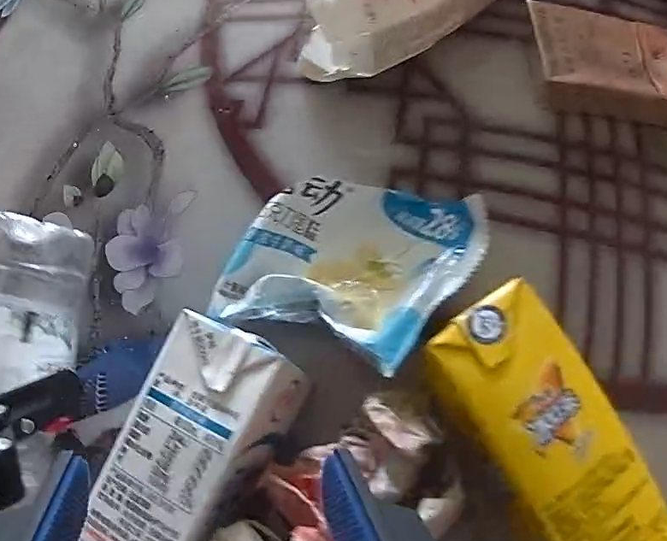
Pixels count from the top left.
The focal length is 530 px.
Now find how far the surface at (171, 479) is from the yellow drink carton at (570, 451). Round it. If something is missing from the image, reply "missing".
about 12 centimeters
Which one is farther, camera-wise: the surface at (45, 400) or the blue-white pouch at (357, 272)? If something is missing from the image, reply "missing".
the blue-white pouch at (357, 272)
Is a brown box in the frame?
yes
